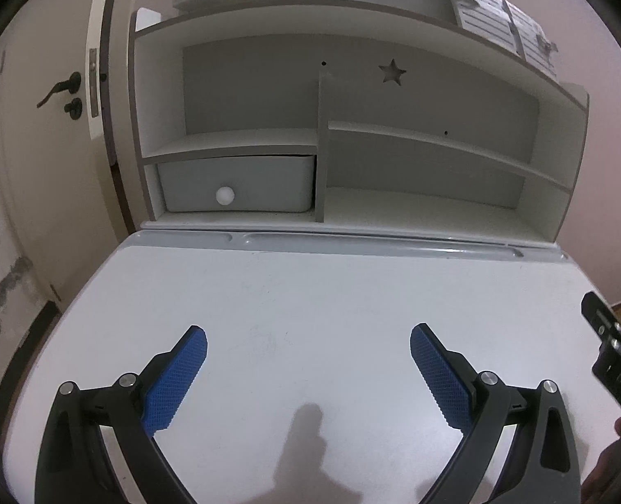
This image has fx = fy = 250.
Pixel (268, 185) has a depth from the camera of 32.5 centimeters.
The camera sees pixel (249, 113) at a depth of 37.8 centimeters.
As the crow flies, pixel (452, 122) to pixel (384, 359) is 43.0 centimeters.
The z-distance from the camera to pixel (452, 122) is 36.9 centimeters.
